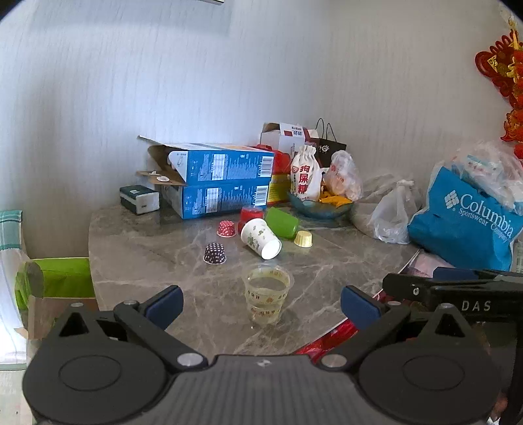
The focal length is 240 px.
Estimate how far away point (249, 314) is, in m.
0.364
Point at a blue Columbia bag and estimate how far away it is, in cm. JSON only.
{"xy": [462, 225], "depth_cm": 51.8}
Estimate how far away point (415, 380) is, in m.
0.044
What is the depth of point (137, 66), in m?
0.591
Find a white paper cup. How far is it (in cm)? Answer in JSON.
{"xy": [257, 235], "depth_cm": 52.0}
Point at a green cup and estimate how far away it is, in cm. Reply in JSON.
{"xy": [282, 223], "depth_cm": 61.4}
